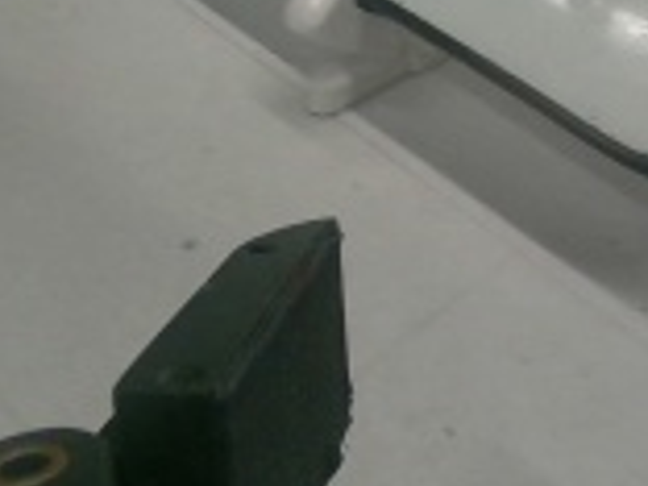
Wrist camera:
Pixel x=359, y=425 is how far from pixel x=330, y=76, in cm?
9.1 cm
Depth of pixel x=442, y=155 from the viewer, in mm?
212 mm
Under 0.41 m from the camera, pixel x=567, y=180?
yes
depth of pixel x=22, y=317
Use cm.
19.7 cm
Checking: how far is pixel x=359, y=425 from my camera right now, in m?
0.169 m
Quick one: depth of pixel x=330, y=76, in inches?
8.7 in
